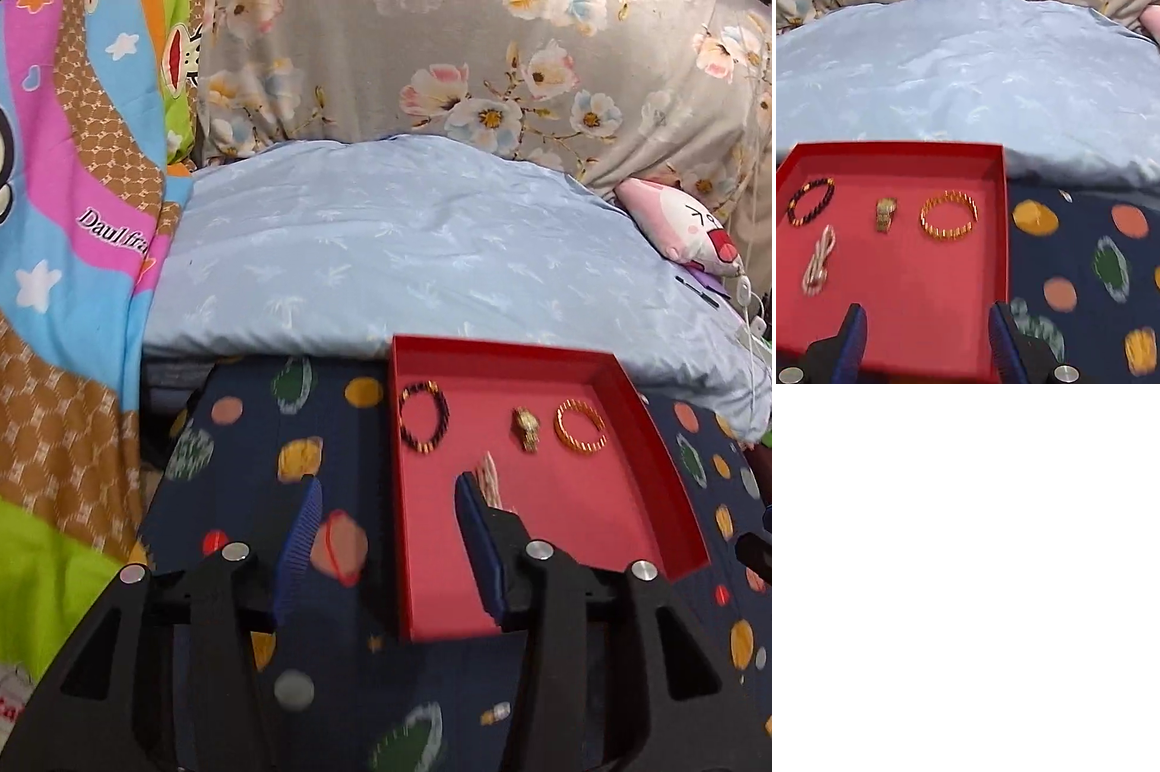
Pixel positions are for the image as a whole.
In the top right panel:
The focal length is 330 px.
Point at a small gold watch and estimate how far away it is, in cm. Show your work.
Position in the image: (885, 213)
Opposite edges: (884, 233), (887, 197)
Size in the image = sqrt((887 - 884)^2 + (233 - 197)^2) = 36 px
Actual size ≈ 3.7 cm
Distance from the camera = focal length * actual size / size in the image = 330 * 3.7 / 36 = 33.9 cm
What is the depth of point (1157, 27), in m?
0.639
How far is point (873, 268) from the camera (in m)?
0.297
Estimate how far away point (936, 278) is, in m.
0.286
